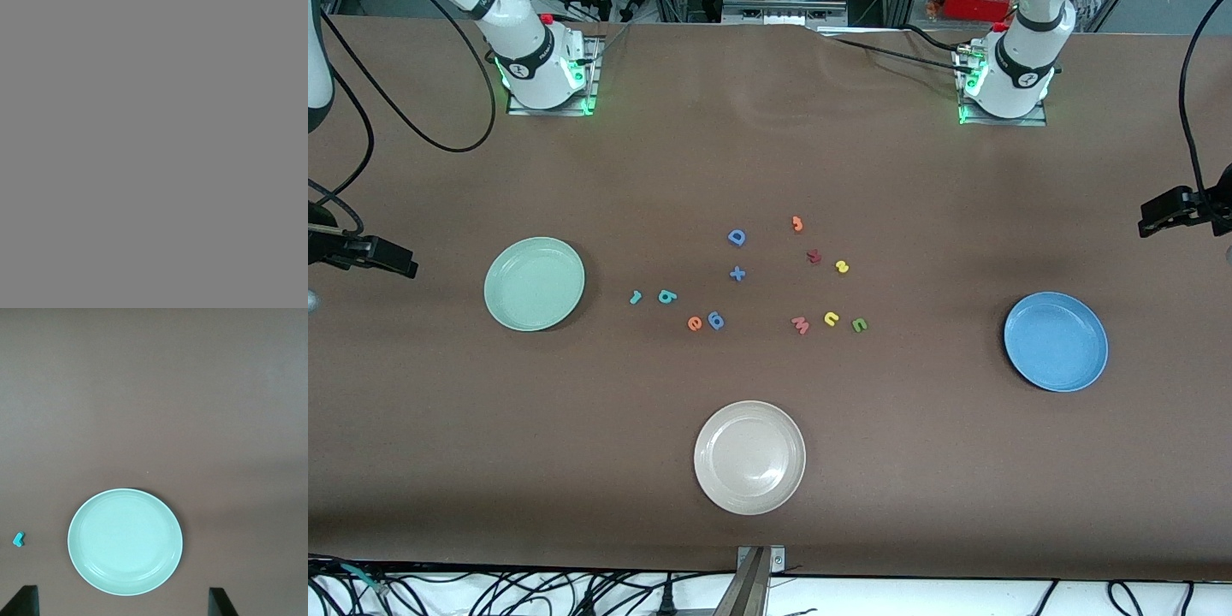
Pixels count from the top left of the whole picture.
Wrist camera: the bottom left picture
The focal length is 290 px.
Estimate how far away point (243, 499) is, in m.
0.502
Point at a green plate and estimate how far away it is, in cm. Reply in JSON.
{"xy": [125, 541], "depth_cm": 52.1}
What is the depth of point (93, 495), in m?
0.509
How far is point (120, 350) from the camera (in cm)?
45.7
